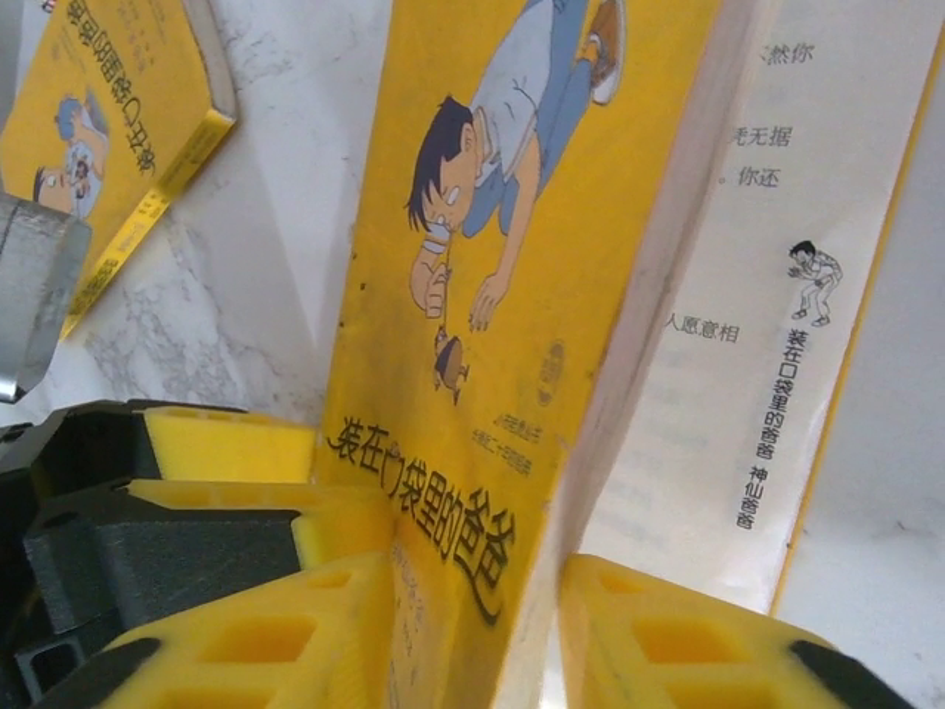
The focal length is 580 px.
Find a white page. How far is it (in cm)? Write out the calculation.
Location: (829, 114)
Opposite edges: (695, 254), (857, 308)
Size in pixels = sqrt((857 - 695)^2 + (308 - 254)^2) = 171 px
Real size ≈ 3.5 cm
Depth = focal length * real size / size in pixels = 580 * 3.5 / 171 = 11.9 cm
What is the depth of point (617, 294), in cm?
8.0
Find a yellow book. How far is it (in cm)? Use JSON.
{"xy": [126, 102], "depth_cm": 27.6}
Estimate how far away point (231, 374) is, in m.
0.25
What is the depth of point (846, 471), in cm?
12.0
